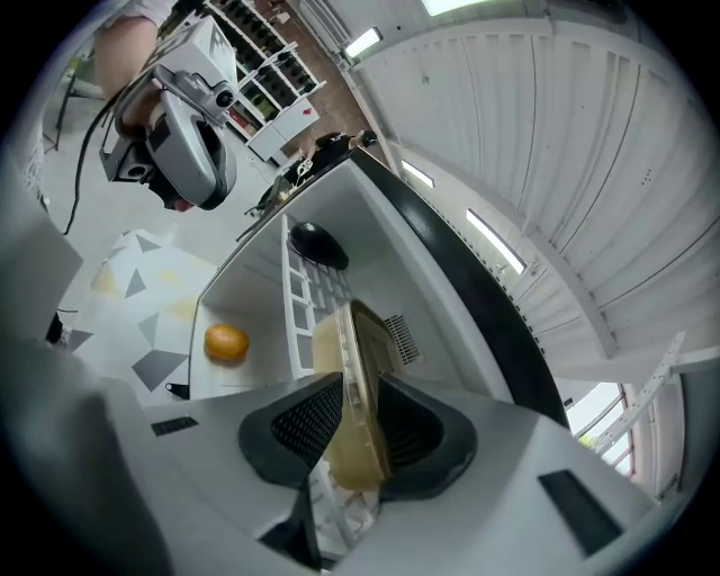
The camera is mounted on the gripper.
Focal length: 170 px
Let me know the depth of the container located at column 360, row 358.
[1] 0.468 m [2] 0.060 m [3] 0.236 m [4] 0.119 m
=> 4
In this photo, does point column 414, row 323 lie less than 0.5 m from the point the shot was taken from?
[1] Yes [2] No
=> 1
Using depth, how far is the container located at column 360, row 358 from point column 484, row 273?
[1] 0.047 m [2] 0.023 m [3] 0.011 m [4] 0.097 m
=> 4
